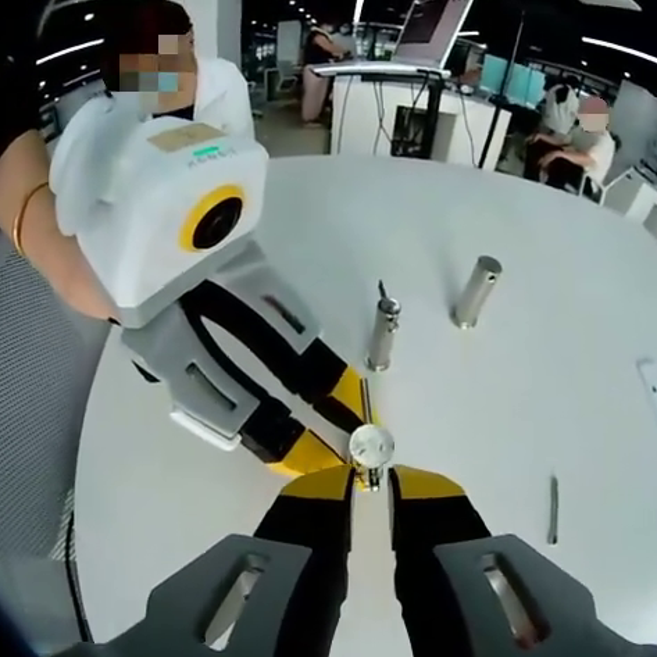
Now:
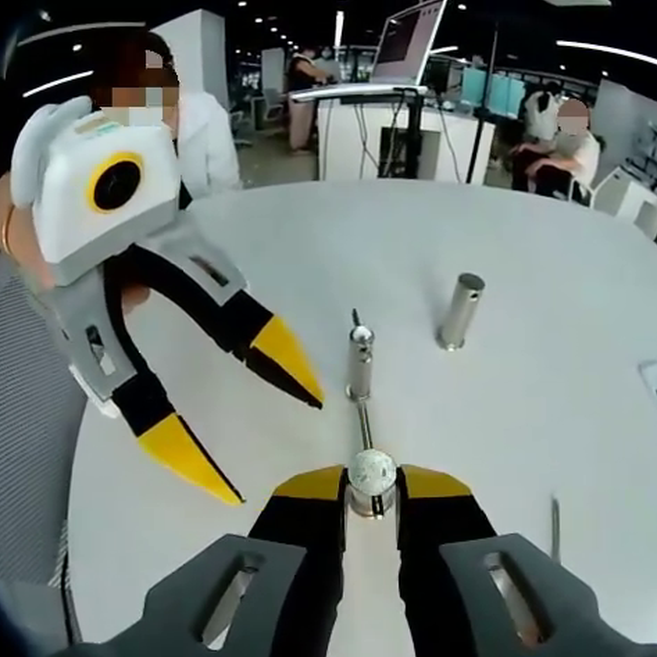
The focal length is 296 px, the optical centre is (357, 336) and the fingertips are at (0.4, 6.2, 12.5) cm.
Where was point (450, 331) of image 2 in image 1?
[465, 310]
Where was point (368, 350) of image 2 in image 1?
[395, 321]
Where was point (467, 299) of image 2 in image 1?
[485, 280]
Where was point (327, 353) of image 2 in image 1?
[348, 322]
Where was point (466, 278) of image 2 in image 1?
[485, 260]
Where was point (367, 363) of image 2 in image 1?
[392, 333]
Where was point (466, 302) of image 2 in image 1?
[483, 283]
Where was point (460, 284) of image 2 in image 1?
[479, 265]
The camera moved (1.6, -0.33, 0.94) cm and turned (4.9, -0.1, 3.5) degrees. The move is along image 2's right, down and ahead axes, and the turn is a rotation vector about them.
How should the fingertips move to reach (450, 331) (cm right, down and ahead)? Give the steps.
Match in image 1: (465, 310)
Lens distortion: too large to triangulate
Depth ~ 22.1 cm
Right of the camera ~ 7.2 cm
Down from the camera ~ -0.4 cm
Offset = (right, down, depth) - fingertips = (7.2, -0.4, 22.1) - (0.4, 6.2, 12.5) = (6.8, -6.6, 9.6) cm
Between the fingers? no
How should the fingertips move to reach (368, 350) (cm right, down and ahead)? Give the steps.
Match in image 1: (395, 321)
Lens distortion: small
Without the rotation = (395, 321) rotated by (-4.9, 0.1, -3.5) degrees = (395, 344)
Disparity in x = 395 - 368 = 27 px
Pixels from centre = 395 - 357 = 38 px
Depth = (focal length * move right - pixels from centre * move ahead) / disparity = (296 * 1.6 - 38 * 0.94) / 27 = (473.6 - 35.72) / 27 = 437.88 / 27 = 16.2 cm
Right of the camera = (x - centre x) * depth / focal length = (368 - 357) * 16.2 / 296 = 0.6 cm
Down from the camera = (y - centre y) * depth / focal length = (350 - 336) * 16.2 / 296 = 0.8 cm
Offset = (right, down, depth) - fingertips = (0.6, 0.8, 16.2) - (0.4, 6.2, 12.5) = (0.2, -5.4, 3.7) cm
Between the fingers? no
